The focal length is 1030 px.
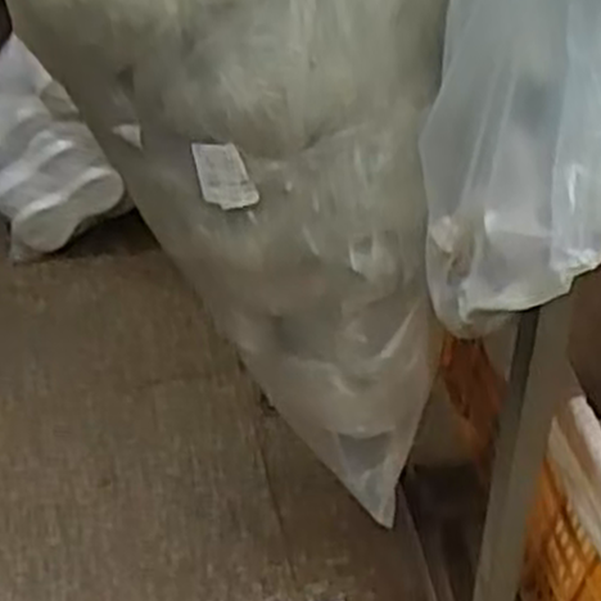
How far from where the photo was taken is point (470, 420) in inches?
67.12

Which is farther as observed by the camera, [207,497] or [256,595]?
[207,497]

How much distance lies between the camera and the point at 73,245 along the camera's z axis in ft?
8.175

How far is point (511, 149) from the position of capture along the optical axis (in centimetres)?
85.4

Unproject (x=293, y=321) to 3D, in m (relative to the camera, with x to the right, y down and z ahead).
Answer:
(-0.007, 0.022, 1.073)

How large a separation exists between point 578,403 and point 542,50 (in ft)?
1.653

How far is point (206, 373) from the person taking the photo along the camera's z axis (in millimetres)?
2101

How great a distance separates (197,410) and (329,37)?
46.87 inches

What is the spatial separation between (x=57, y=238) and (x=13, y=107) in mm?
304

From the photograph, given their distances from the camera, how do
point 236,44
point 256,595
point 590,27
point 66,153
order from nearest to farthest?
point 590,27 → point 236,44 → point 256,595 → point 66,153

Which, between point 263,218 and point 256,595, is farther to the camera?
point 256,595

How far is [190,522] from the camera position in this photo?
5.804 feet

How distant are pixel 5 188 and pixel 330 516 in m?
1.134

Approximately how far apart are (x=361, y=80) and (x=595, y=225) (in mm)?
309

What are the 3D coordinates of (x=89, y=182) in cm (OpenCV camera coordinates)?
(-46.9, -25.9, 237.4)

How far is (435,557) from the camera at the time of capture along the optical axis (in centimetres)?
165.5

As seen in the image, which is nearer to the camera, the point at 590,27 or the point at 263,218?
the point at 590,27

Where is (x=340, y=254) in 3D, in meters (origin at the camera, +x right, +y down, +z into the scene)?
(0.040, -0.044, 1.012)

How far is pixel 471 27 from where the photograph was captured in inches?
34.00

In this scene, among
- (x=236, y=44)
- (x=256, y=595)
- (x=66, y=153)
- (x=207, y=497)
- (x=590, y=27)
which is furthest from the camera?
(x=66, y=153)

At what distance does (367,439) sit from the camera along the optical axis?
3.573 feet

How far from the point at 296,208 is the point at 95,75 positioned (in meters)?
0.236

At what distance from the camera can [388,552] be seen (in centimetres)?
179.3
